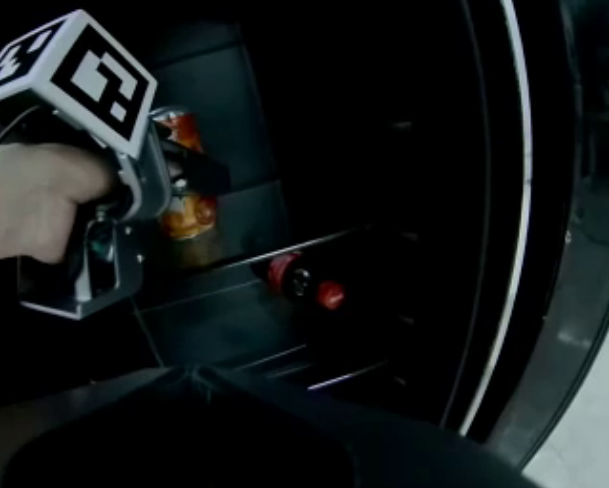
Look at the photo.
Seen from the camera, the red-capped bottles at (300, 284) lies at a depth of 34 centimeters.
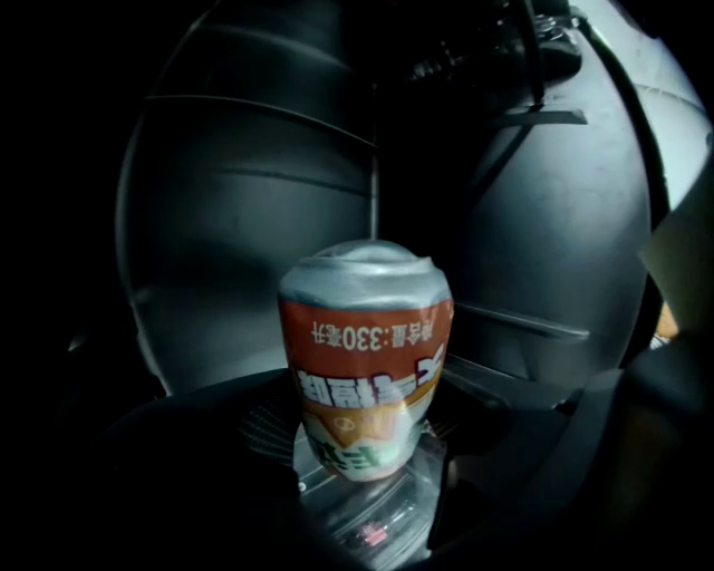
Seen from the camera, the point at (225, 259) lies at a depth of 12 centimeters.
